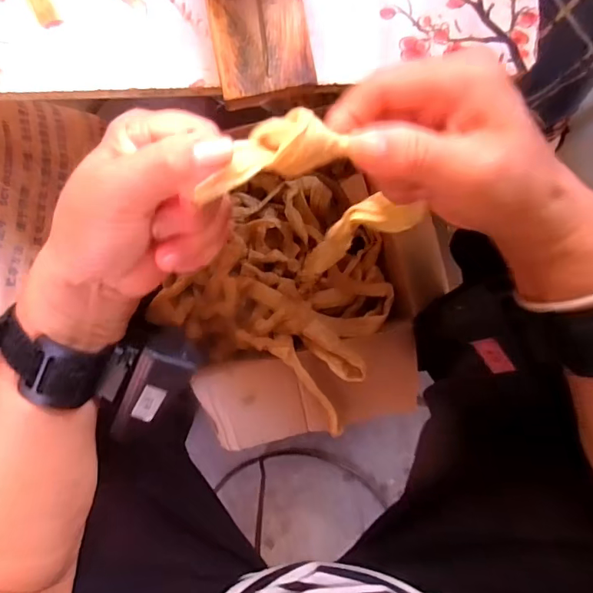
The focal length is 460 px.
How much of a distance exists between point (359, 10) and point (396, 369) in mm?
417

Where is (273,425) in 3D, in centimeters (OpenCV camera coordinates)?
(-3.7, 17.6, 64.8)

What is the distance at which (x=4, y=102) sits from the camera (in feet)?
1.60

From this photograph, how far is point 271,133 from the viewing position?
199 millimetres

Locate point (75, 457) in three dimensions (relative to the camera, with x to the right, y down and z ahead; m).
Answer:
(-0.127, 0.092, 0.252)

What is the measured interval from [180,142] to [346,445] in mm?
681

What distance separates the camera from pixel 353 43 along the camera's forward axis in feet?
1.03

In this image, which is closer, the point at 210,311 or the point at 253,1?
the point at 253,1

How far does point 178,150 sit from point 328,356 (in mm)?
438

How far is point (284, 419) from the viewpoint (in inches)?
25.44

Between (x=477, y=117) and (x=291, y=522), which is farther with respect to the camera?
(x=291, y=522)

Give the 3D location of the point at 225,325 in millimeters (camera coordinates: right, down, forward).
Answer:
(-100, 38, 622)

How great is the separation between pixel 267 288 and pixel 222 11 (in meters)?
0.39

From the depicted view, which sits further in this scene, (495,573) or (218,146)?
(495,573)

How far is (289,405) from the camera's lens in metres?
0.63

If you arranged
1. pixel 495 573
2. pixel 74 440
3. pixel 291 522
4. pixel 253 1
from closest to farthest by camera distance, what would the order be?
pixel 74 440 → pixel 253 1 → pixel 495 573 → pixel 291 522

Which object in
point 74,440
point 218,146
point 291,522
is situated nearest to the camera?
point 218,146

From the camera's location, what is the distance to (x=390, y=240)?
2.024ft

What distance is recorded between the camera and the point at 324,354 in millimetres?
587

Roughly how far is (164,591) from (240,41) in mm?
400

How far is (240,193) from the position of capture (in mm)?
674

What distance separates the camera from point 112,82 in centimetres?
29.5

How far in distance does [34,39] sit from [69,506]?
12.08 inches
